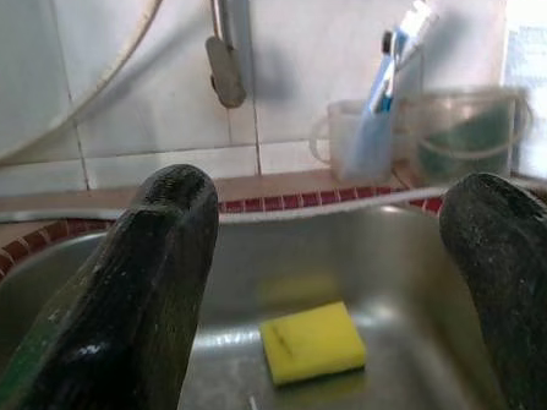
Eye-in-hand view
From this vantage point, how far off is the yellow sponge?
Looks like 19.5 in.
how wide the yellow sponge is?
I'd estimate 3.7 in.
